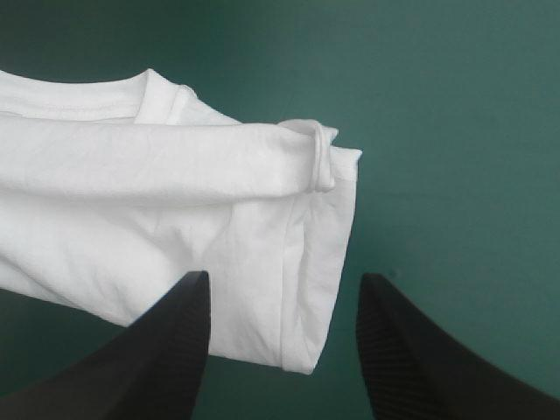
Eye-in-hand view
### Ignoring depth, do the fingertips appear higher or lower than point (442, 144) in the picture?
The fingertips are lower in the picture.

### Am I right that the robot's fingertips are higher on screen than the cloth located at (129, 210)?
No.

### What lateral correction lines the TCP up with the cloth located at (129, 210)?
Approximately 9.3 centimeters left.

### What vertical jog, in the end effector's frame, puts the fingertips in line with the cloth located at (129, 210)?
It's 3.2 centimeters down in the gripper's frame.

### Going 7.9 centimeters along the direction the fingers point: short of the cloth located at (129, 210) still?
Yes.

